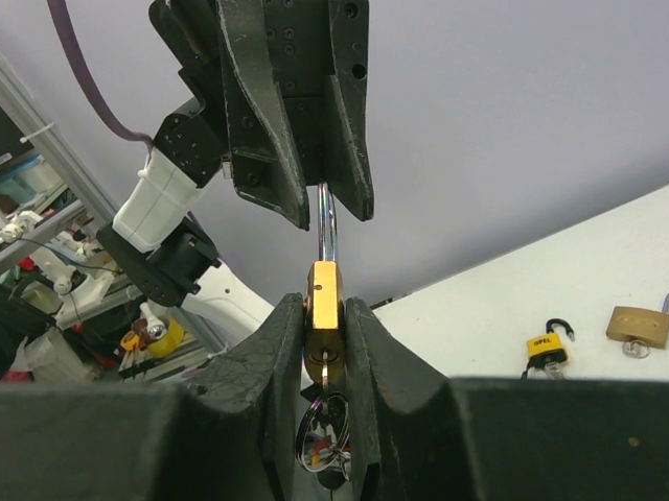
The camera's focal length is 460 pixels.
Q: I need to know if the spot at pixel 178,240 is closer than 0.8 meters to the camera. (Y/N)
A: Y
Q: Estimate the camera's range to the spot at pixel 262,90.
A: 0.211 meters
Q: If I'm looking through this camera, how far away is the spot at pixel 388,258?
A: 0.872 meters
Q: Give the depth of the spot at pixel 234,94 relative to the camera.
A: 0.226 meters
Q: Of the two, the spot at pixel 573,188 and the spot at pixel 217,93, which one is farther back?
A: the spot at pixel 573,188
